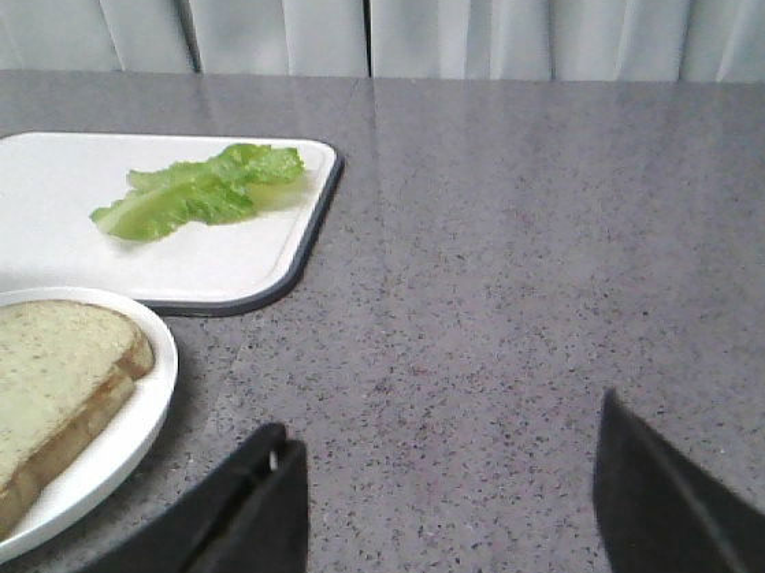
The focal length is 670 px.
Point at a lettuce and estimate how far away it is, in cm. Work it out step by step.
Pixel: (248, 181)
Opposite edges: (94, 219), (303, 165)
Size in pixels = sqrt((303 - 94)**2 + (219 - 165)**2) = 216 px
Real size ~ 14.8 cm
Depth = focal length * real size / size in pixels = 670 * 14.8 / 216 = 45.9 cm
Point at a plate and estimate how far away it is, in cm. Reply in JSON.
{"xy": [119, 447], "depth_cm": 31.7}
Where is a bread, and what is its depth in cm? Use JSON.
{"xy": [74, 356], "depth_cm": 34.7}
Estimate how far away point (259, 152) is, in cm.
54.2
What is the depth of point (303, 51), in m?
0.74
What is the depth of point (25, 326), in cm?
36.6
